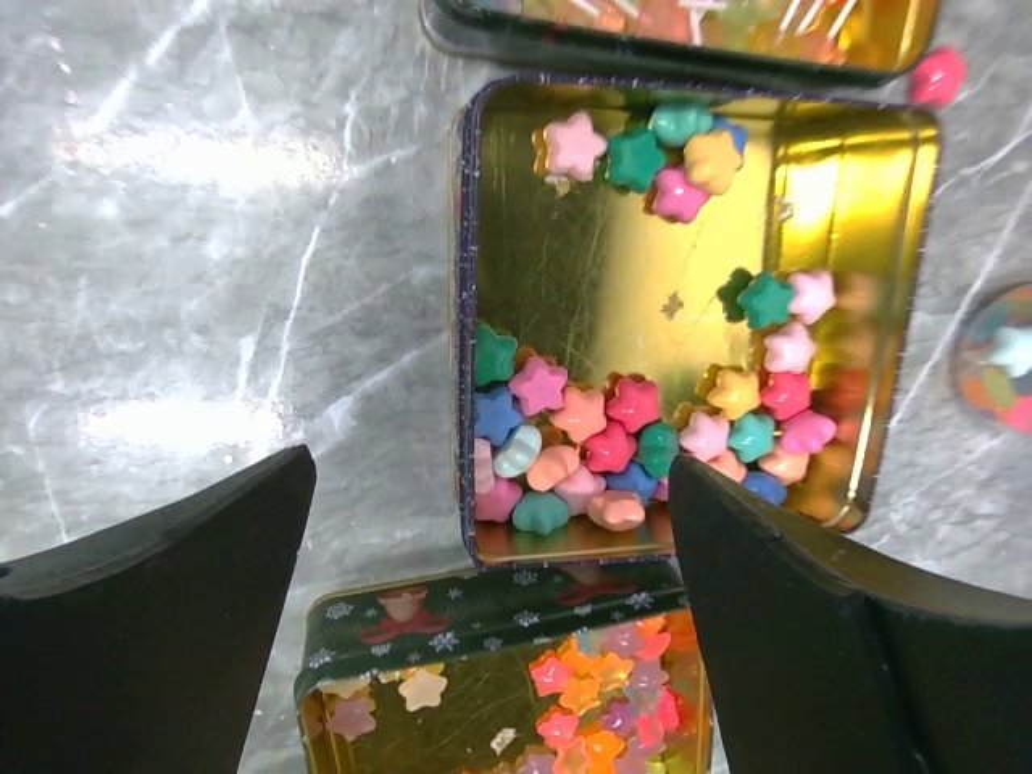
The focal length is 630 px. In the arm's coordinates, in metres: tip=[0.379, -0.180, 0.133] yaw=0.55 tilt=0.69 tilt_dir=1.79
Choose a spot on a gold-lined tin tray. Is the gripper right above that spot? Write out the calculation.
Gold-lined tin tray: at (603, 286)
Going straight down, the gripper lands at: (428, 368)
Offset right in the image ≈ 0.073 m
Offset up in the image ≈ 0.033 m
Image right, in the arm's axes = (cos(yaw), sin(yaw)) = (cos(0.55), sin(0.55)) = (0.853, 0.523)
Image up, in the arm's axes = (-sin(yaw), cos(yaw)) = (-0.523, 0.853)
Move = offset right × image right + offset up × image up = 0.073 × (0.853, 0.523) + 0.033 × (-0.523, 0.853) = (0.045, 0.066) m
Goal = tip + move = (0.379, -0.180) + (0.045, 0.066) = (0.424, -0.114) m
Distance to move = √(0.045² + 0.066²) = 0.080 m
Lined up (within 0.02 m)? 0.080 ≥ 0.02, so no
